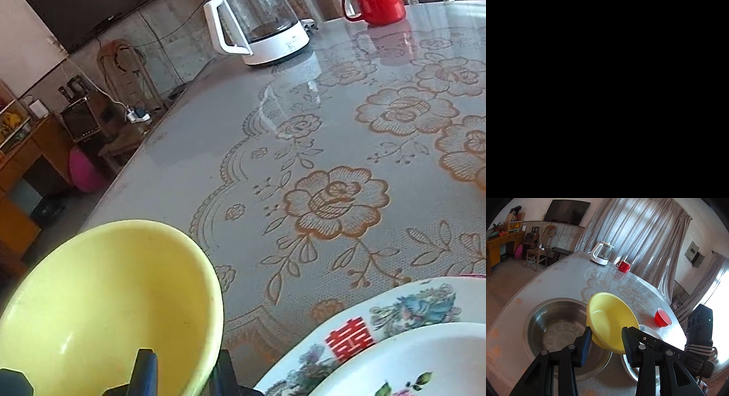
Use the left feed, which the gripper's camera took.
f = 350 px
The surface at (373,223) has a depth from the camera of 246 millimetres.
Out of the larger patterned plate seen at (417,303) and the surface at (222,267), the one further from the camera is the surface at (222,267).
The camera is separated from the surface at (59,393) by 127 millimetres.
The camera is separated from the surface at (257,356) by 200 millimetres.
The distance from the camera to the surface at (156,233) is 149 millimetres.
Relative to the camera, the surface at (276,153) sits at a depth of 372 millimetres.
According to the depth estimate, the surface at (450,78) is 352 millimetres from the camera.
